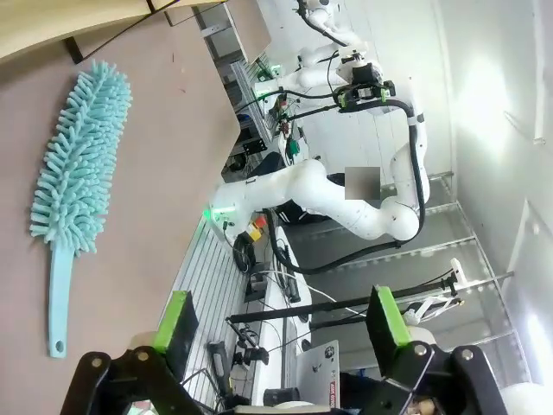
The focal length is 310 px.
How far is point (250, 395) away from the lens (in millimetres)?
838

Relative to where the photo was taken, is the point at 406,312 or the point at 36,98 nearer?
the point at 36,98

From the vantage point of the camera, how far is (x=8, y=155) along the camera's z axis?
269mm

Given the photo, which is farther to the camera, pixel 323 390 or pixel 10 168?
pixel 323 390

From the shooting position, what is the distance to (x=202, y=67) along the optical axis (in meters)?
0.859

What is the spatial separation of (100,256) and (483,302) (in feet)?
11.322

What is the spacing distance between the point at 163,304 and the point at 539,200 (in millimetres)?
2635

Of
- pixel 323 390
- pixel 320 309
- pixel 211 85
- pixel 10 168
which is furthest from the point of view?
pixel 323 390

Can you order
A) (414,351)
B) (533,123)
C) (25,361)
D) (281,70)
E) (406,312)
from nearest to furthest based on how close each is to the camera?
1. (414,351)
2. (25,361)
3. (406,312)
4. (533,123)
5. (281,70)

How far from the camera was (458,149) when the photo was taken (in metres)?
3.561

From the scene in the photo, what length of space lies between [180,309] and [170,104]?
0.648 meters

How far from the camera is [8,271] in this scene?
0.249 meters

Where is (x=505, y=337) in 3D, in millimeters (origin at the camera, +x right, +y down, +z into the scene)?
(2325, 1273, 2400)

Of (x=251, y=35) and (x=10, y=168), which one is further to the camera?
(x=251, y=35)

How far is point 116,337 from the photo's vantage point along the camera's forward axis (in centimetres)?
38.7

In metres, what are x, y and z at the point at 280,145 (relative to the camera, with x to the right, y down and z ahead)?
(0.023, -0.462, 2.143)

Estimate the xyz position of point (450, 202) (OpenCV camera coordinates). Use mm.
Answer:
(2288, -126, 3707)

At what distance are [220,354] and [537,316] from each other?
110.95 inches

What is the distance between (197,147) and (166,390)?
2.401 ft

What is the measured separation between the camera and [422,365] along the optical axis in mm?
85

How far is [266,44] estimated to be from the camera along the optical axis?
7.675 ft

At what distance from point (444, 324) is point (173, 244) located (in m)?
3.011

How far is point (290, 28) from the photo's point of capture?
9.777 feet
